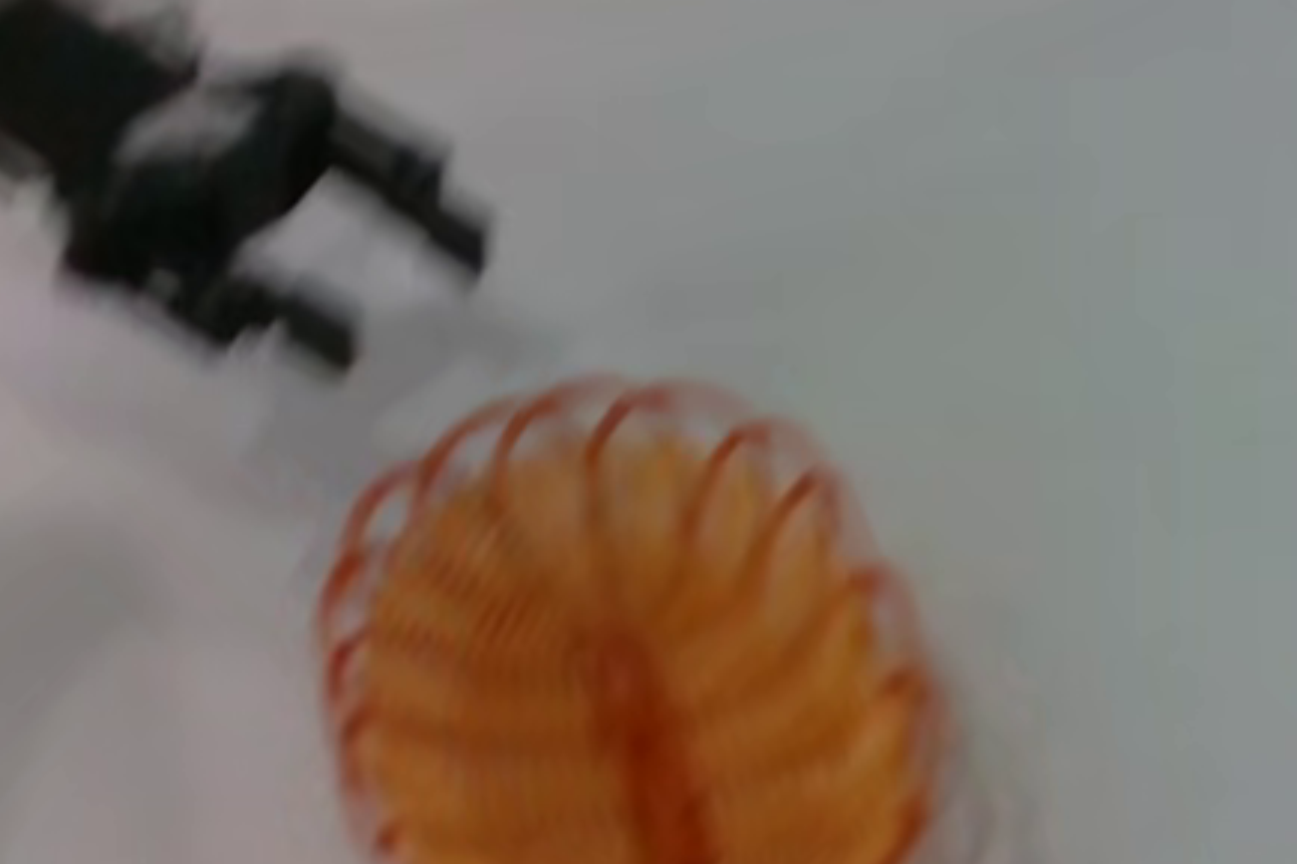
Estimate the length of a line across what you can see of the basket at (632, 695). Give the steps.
Real size ≈ 14.0 cm
Edges: (341, 770), (915, 626)
Size in the image = √((915 - 341)² + (770 - 626)²) = 592 px
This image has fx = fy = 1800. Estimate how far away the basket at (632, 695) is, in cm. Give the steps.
Distance from the camera = focal length · real size / size in the image = 1800 · 14.0 / 592 = 42.6 cm
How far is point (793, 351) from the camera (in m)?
0.537
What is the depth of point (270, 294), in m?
0.453
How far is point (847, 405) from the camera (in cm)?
51.5
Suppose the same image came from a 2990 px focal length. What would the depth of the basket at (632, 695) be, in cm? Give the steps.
Distance from the camera = focal length · real size / size in the image = 2990 · 14.0 / 592 = 70.7 cm
